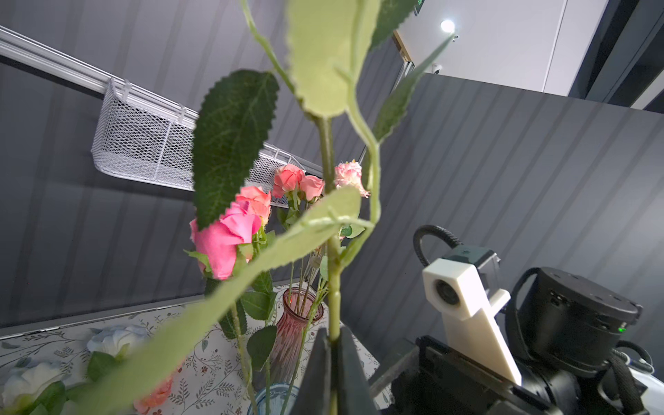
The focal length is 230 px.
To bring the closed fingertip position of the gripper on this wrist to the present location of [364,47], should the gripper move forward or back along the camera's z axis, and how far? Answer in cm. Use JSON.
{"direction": "back", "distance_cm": 2.4}

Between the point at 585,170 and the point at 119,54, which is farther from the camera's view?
the point at 585,170

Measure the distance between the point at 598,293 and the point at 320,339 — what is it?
23.6 centimetres

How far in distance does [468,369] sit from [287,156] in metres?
0.616

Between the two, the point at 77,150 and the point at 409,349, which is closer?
the point at 409,349

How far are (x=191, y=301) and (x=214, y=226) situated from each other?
0.632m

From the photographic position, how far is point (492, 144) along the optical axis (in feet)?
2.359

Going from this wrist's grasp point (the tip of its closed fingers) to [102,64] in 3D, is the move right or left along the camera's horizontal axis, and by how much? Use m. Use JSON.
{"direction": "left", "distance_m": 0.373}

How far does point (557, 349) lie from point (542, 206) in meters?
0.615

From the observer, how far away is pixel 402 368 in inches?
7.26

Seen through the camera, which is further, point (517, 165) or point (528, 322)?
point (517, 165)

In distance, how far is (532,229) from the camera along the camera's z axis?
648 millimetres

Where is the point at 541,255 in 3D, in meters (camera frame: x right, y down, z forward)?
(0.568, 0.121, 0.631)

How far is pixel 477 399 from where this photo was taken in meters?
0.157

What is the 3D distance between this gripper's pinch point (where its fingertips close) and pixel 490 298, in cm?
13.1

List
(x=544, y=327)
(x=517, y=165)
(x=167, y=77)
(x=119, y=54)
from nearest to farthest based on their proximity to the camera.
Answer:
(x=544, y=327)
(x=119, y=54)
(x=167, y=77)
(x=517, y=165)

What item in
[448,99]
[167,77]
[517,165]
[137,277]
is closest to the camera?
[167,77]

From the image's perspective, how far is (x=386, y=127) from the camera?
8.7cm

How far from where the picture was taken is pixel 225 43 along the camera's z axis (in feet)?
1.568

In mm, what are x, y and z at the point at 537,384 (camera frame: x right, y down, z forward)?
(156, 126, 177)

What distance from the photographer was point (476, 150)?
74.4cm

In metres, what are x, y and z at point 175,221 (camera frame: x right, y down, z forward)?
(-0.386, 0.032, 0.573)

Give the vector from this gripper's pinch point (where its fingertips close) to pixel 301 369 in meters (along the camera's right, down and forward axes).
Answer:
(-0.083, 0.358, 0.537)

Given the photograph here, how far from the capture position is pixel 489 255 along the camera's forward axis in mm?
161

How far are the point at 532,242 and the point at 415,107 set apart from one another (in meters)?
0.557

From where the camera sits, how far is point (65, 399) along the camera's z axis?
1.171 feet

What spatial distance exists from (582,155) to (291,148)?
0.782m
